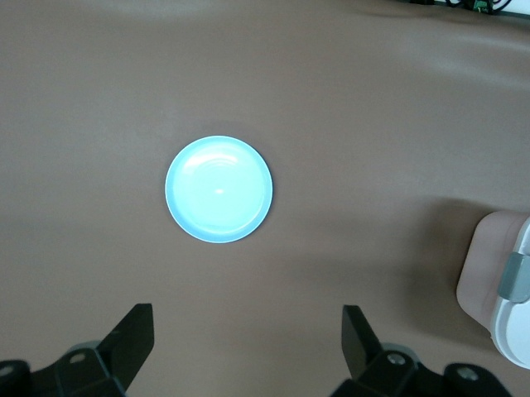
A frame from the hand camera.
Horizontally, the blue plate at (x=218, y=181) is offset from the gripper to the left.
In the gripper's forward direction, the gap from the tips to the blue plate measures 40.7 cm.
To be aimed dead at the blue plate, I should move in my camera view up.
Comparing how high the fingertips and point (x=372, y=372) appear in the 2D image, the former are higher.
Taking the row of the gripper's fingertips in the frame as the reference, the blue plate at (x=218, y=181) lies above it.
